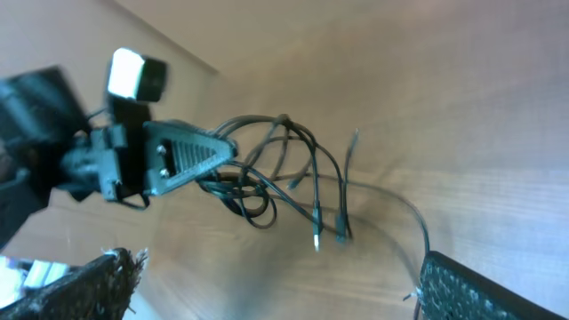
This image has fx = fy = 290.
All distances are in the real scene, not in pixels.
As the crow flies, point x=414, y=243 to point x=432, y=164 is 110mm.
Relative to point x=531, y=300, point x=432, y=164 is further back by 116mm.
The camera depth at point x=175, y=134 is 253mm.
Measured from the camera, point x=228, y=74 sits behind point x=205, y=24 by 170mm.
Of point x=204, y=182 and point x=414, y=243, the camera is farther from point x=414, y=243.
